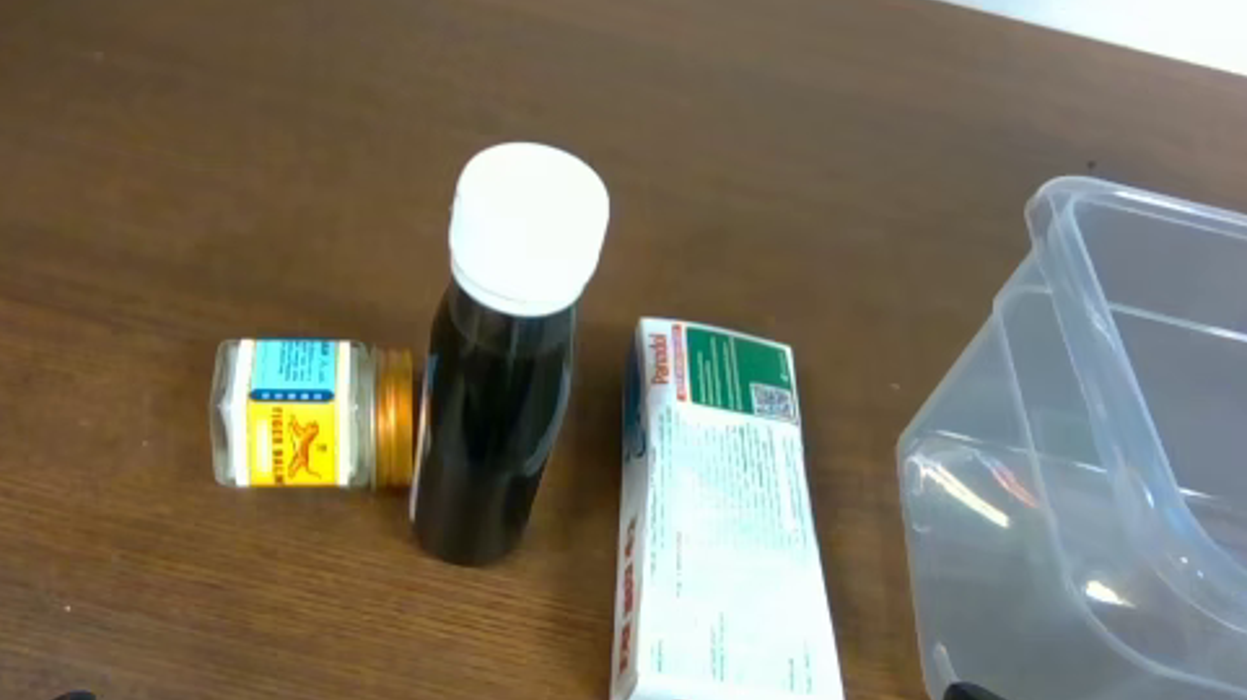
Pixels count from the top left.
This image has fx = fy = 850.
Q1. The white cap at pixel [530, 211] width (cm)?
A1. Close to 2.8 cm.

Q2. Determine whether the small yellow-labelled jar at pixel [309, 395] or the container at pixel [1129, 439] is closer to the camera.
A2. The container.

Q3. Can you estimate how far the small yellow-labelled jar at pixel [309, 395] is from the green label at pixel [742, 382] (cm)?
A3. I get 12.8 cm.

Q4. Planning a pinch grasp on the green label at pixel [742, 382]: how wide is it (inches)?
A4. It's about 1.3 in across.

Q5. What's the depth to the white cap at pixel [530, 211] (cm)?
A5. It's 16.0 cm away.

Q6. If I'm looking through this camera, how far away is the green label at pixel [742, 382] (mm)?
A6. The camera is 256 mm from the green label at pixel [742, 382].

